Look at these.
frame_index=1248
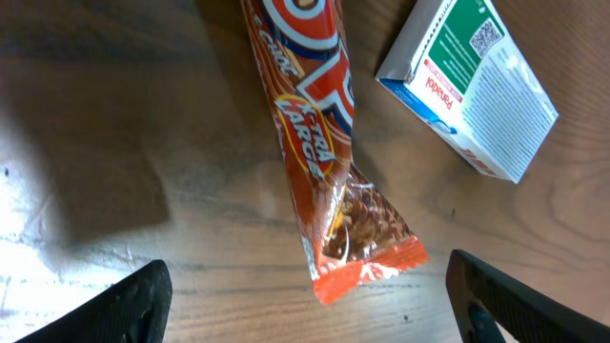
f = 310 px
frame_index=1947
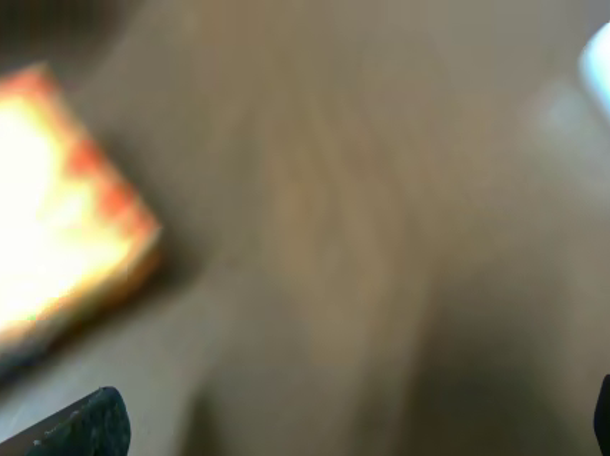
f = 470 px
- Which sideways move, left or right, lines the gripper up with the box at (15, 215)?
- Left
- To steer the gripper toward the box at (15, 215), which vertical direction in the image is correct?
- Up
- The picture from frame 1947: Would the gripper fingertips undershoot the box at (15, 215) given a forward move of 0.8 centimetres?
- Yep
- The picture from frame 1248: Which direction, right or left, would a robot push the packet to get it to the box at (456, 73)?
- Right
